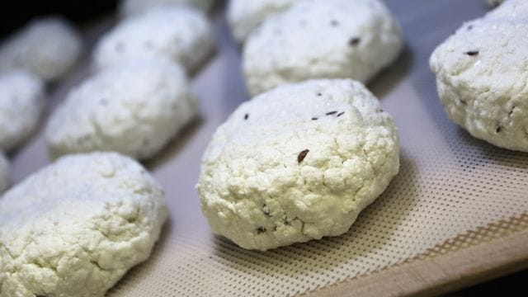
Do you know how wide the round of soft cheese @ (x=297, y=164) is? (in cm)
About 7.7 centimeters.
